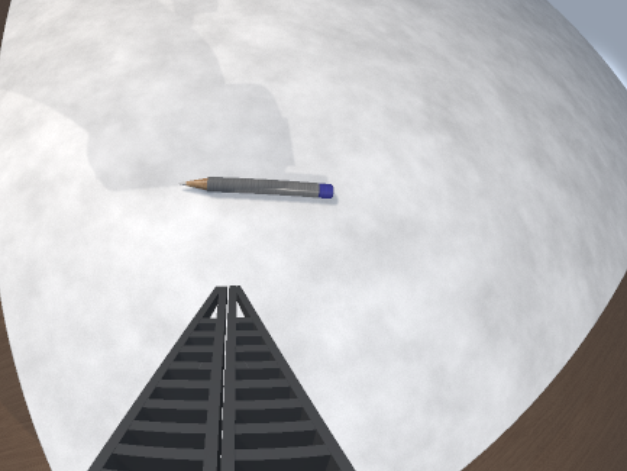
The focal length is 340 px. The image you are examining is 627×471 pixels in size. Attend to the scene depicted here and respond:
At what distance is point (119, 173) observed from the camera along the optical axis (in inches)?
8.52

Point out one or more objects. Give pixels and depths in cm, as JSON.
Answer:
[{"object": "pen", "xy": [262, 187], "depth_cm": 22.6}]

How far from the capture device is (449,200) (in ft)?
0.90

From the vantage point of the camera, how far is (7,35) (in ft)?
0.84

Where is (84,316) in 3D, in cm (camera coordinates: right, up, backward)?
(-14.3, -5.0, -17.3)

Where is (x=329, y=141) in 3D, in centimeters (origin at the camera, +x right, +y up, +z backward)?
(1.4, 7.6, -26.8)

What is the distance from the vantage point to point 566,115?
424 mm

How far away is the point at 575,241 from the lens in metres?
0.31

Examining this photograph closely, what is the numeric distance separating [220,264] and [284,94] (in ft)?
0.53

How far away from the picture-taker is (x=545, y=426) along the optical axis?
107.0cm

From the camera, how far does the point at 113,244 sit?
0.643 ft

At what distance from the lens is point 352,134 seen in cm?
27.7

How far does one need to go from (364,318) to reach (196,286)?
0.11m

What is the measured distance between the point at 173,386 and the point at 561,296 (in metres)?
0.35

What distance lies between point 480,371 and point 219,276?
204 millimetres
